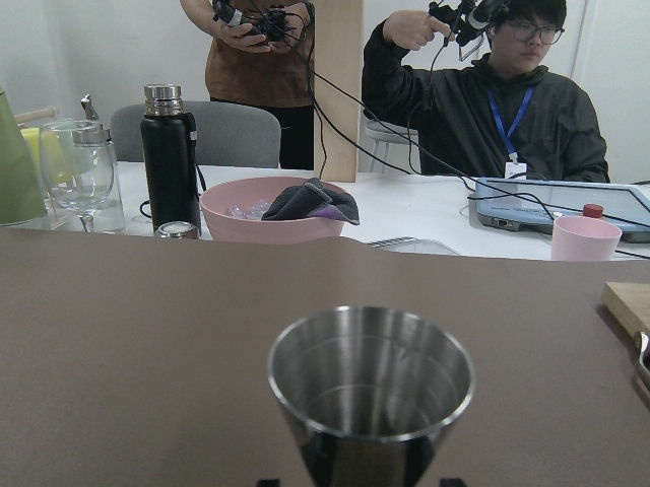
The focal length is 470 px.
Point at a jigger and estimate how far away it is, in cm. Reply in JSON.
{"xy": [371, 383], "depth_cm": 13.7}
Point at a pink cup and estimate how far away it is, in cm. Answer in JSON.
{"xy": [581, 237], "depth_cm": 55.6}
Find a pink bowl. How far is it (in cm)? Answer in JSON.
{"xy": [242, 193], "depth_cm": 68.7}
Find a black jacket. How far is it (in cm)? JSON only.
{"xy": [443, 103], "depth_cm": 127.5}
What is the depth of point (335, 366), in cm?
13.5
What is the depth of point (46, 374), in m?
0.28
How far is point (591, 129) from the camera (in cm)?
132.5
